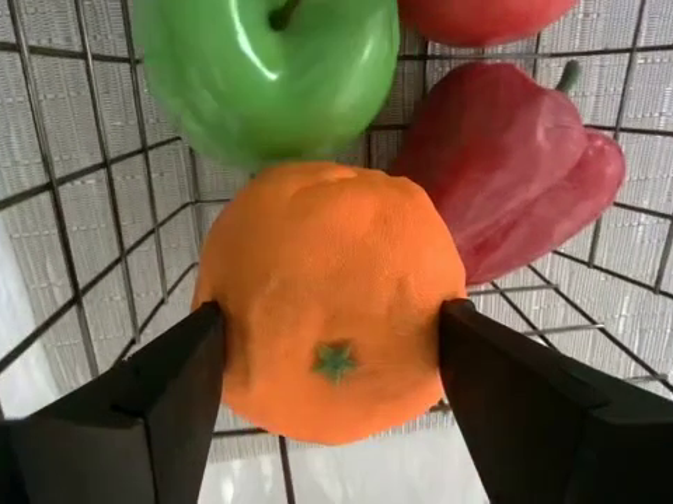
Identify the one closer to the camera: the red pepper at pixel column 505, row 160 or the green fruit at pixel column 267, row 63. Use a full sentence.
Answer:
Between the red pepper at pixel column 505, row 160 and the green fruit at pixel column 267, row 63, the lens is nearest to the green fruit.
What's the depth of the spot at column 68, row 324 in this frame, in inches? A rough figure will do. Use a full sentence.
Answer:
In camera coordinates, the spot at column 68, row 324 has a depth of 8 inches.
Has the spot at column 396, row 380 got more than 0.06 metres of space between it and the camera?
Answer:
Yes.
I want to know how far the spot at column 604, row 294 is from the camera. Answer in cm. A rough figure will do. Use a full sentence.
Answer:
In this image, the depth of the spot at column 604, row 294 is roughly 26 centimetres.
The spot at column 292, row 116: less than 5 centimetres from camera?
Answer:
No.
